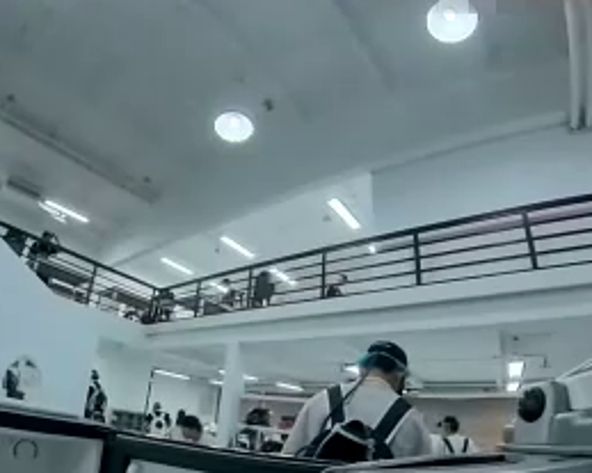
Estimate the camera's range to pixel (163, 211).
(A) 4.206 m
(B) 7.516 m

B

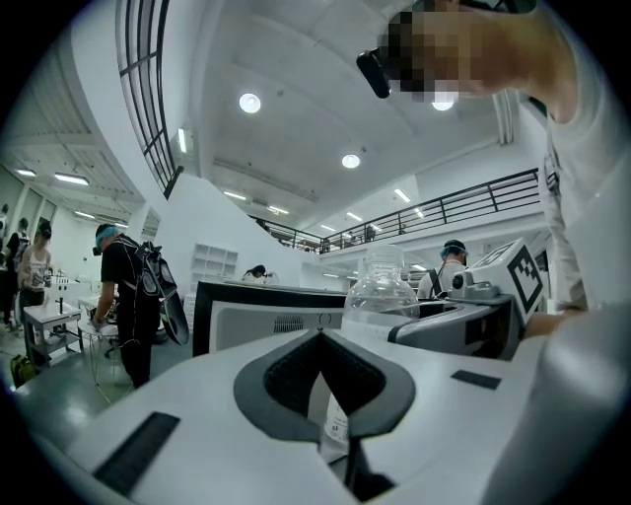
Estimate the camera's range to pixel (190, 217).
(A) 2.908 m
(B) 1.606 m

A

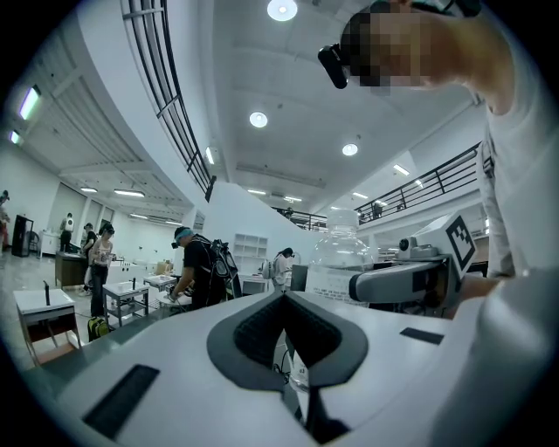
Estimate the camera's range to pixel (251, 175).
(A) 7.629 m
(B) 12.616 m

A

